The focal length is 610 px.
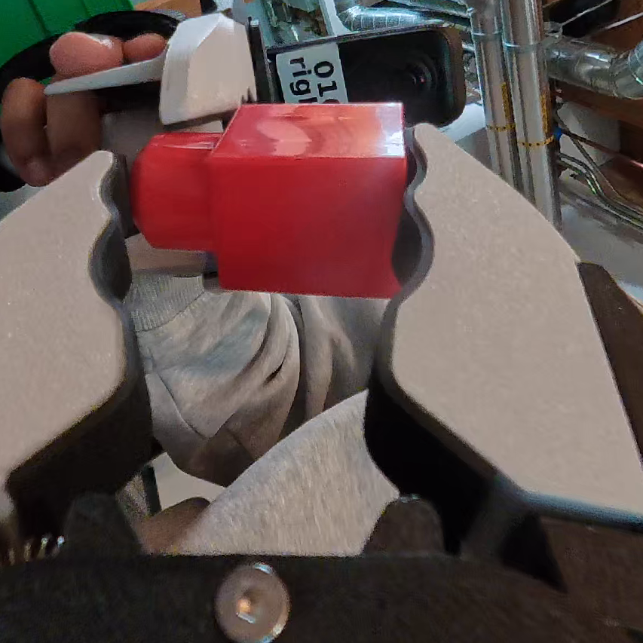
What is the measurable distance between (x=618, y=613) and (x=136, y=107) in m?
0.18

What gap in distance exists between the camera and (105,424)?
0.238ft

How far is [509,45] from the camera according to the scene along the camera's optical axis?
2.71 meters

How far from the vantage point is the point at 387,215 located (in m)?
0.12

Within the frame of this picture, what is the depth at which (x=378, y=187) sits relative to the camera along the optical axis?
114mm

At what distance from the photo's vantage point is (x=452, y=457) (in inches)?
2.84

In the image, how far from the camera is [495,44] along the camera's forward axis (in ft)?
9.39

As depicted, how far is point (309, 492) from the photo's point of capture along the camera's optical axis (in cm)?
35.3

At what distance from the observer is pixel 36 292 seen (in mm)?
84

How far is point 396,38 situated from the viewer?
23.5cm

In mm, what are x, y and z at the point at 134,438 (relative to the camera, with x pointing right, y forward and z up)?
(-24, 79, -13)

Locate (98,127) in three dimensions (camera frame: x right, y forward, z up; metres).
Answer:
(-0.082, 0.205, 0.072)

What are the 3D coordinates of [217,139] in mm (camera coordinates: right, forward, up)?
(-22, 123, 40)
